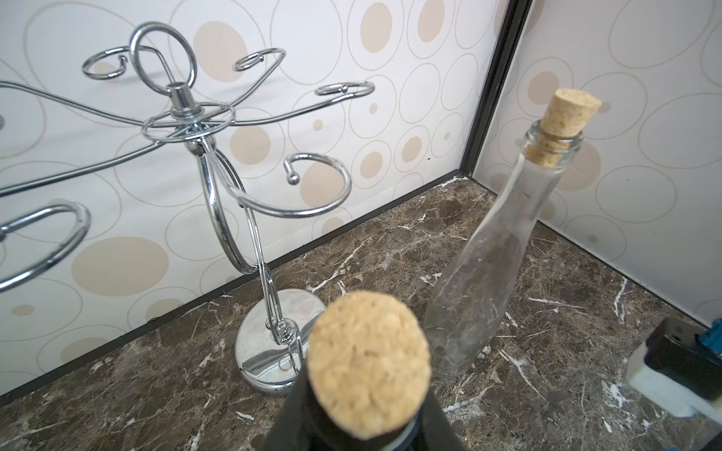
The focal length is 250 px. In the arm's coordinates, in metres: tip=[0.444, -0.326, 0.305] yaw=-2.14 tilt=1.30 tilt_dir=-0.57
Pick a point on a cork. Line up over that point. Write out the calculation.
Cork: at (369, 351)
Going straight down, the gripper lands at: (358, 367)
Offset right in the image ≈ 0.003 m
Offset up in the image ≈ -0.012 m, ignoring height (the point only appears above the landing spot because of the viewpoint)
Image right, in the arm's axes = (cos(yaw), sin(yaw)) = (cos(-2.14), sin(-2.14)) = (-0.539, -0.842)
Image up, in the arm's axes = (-sin(yaw), cos(yaw)) = (0.842, -0.539)
Move = offset right * image right + offset up * image up = 0.003 * (-0.539, -0.842) + (-0.012) * (0.842, -0.539) = (-0.012, 0.004) m
New position = tip + move = (0.444, -0.326) + (-0.012, 0.004) = (0.432, -0.322) m
Distance to move = sqrt((-0.012)^2 + 0.004^2) = 0.013 m
Already lined up (within 0.02 m)? 0.013 < 0.02, so yes
